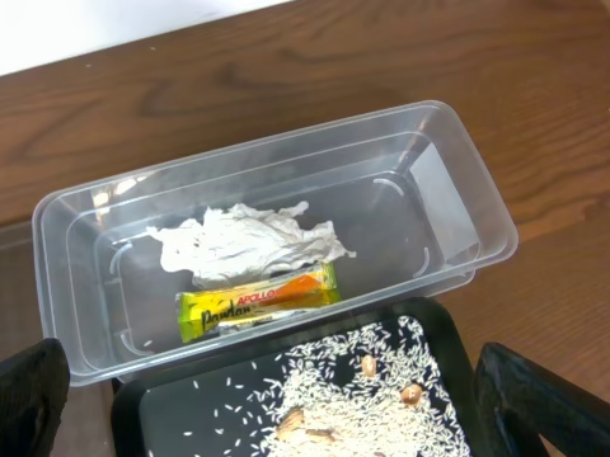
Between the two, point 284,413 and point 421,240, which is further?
point 421,240

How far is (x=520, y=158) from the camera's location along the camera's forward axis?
45.4 centimetres

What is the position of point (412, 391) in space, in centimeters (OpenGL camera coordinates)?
(8.9, -13.8, -35.7)

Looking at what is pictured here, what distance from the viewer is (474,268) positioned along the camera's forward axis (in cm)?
29.9

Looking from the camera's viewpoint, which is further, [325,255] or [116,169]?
[116,169]

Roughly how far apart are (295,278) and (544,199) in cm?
27.4

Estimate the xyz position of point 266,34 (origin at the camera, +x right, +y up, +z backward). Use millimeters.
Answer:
(-45, 223, -471)

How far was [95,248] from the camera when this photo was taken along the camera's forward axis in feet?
1.101

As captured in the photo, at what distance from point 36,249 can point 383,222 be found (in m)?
0.291

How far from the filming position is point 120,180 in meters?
0.285

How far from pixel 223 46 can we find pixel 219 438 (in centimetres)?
39.9

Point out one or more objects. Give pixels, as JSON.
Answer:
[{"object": "clear rectangular plastic tub", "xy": [458, 191]}]

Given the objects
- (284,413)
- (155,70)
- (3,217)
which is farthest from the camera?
(155,70)

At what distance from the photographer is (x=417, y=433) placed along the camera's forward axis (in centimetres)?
34.6

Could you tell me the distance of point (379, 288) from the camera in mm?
381

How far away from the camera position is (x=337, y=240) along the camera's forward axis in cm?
36.5

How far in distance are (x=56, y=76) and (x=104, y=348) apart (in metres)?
0.308

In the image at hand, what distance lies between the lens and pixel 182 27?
0.461 metres
